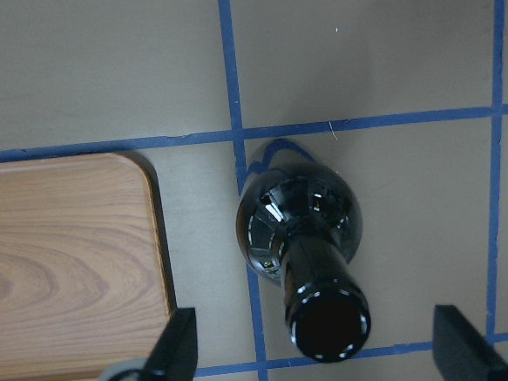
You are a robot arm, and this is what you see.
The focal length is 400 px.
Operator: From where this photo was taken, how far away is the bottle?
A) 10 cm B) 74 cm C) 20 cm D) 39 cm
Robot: C
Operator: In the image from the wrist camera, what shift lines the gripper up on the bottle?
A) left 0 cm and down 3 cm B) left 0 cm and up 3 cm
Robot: B
